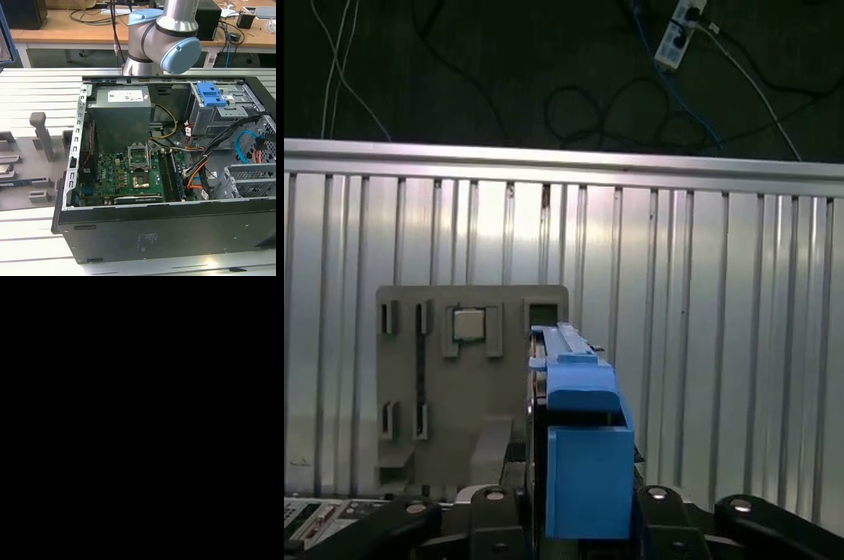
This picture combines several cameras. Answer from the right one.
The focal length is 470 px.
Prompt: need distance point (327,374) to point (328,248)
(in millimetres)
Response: Just about 138 millimetres.

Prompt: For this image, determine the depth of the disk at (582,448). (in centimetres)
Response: Its depth is about 11.2 centimetres.

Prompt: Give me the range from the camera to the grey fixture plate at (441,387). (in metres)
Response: About 0.493 metres.

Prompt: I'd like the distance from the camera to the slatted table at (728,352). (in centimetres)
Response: 52.6 centimetres from the camera.

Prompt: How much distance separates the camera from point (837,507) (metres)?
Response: About 0.533 metres.

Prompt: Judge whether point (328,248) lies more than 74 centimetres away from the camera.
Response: No.

